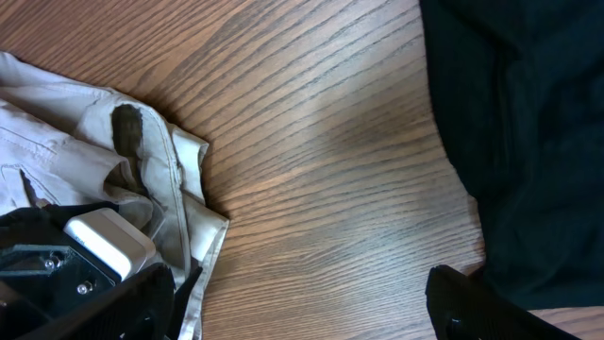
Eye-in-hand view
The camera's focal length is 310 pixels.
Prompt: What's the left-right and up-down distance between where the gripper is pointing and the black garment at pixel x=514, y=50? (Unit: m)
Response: Right by 0.110 m, then up by 0.062 m.

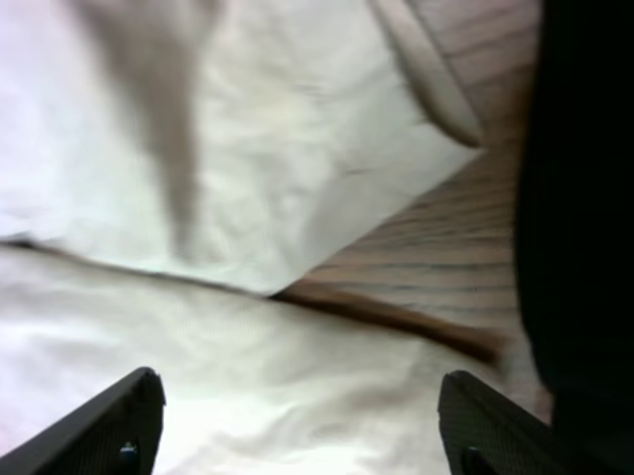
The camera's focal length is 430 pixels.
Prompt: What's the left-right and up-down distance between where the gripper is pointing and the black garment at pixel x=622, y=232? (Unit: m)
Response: Right by 0.093 m, then up by 0.021 m.

